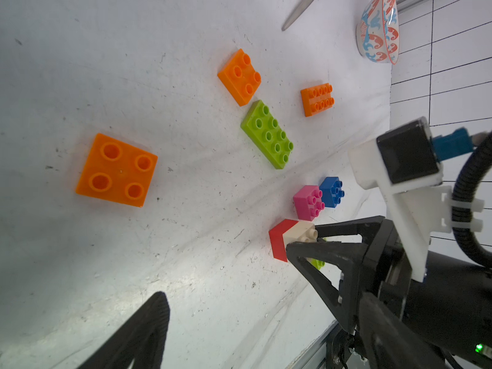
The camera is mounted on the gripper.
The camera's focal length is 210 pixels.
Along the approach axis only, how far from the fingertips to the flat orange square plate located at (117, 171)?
4.2 centimetres

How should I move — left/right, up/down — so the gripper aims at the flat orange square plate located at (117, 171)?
left 8.2 centimetres, then up 4.3 centimetres

